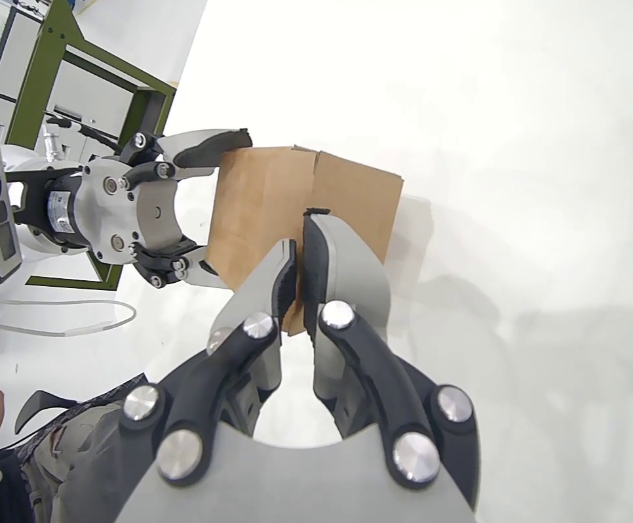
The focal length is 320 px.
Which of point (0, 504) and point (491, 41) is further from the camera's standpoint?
point (0, 504)

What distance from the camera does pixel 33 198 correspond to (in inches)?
7.92

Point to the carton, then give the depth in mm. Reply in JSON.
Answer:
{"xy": [270, 201], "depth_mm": 144}

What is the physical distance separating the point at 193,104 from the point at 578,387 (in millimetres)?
509

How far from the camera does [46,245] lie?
0.218 m

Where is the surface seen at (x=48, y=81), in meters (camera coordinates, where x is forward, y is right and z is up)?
(0.665, -0.638, 0.424)

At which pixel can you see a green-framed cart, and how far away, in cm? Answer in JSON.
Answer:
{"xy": [39, 85], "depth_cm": 65.9}

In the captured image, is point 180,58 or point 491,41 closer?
point 491,41

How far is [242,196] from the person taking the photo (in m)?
0.163

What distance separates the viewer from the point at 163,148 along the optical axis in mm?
185

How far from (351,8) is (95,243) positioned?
11.67 inches

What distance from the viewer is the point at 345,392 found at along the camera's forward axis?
9.0 cm

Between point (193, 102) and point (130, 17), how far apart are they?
3.478 metres

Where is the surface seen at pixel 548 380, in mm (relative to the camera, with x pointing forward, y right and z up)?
(166, 122, -63)

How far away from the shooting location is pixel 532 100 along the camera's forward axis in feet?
0.580

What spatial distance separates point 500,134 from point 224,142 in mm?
170

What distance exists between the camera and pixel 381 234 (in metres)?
0.173

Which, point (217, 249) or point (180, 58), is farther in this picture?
point (180, 58)

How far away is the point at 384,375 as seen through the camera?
0.245 feet
